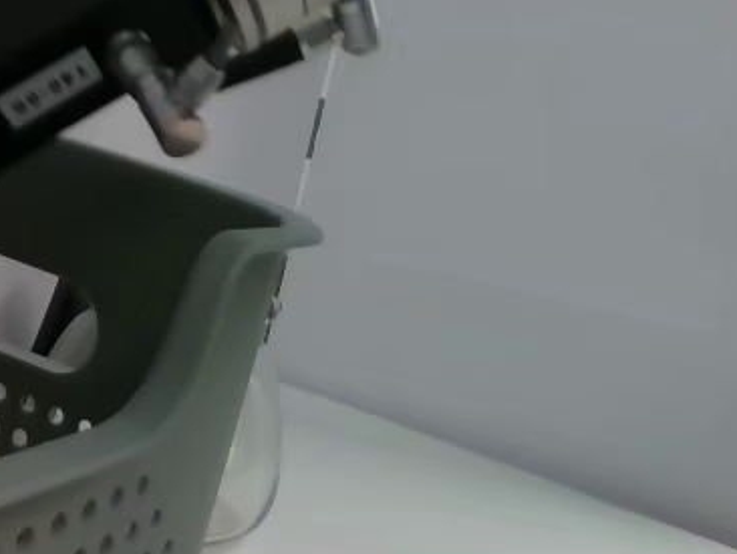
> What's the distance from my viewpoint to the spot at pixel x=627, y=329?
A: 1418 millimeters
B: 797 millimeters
B
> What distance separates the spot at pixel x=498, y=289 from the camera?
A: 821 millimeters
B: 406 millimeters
A
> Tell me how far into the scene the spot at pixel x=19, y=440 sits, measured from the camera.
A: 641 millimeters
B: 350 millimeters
B
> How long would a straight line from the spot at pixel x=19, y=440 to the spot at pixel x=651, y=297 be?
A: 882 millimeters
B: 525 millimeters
B
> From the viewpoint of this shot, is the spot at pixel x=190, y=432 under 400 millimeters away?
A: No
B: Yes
B
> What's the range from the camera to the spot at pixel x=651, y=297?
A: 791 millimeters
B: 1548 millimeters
A
